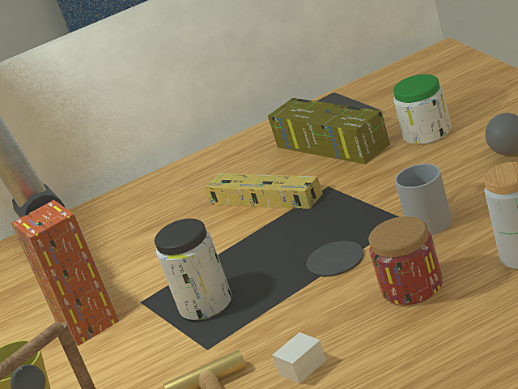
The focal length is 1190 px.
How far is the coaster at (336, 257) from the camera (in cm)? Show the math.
Actual size: about 8.5 cm
Opposite edges: (307, 265), (363, 251)
Size in pixels = sqrt((363 - 307)^2 + (265 - 251)^2) = 58 px
Depth = focal length * actual size / size in pixels = 1190 * 8.5 / 58 = 174.4 cm
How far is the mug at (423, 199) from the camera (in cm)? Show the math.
Actual size: about 6.5 cm
Opposite edges: (401, 205), (445, 194)
Size in pixels = sqrt((445 - 401)^2 + (205 - 194)^2) = 45 px
Depth = focal length * actual size / size in pixels = 1190 * 6.5 / 45 = 171.9 cm
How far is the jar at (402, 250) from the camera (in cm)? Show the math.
Actual size: about 11.9 cm
Opposite edges: (393, 218), (417, 302)
Size in pixels = sqrt((417 - 393)^2 + (302 - 218)^2) = 87 px
Depth = focal length * actual size / size in pixels = 1190 * 11.9 / 87 = 162.8 cm
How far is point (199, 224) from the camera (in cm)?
169.2
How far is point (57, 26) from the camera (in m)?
4.65
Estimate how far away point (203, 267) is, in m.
1.68
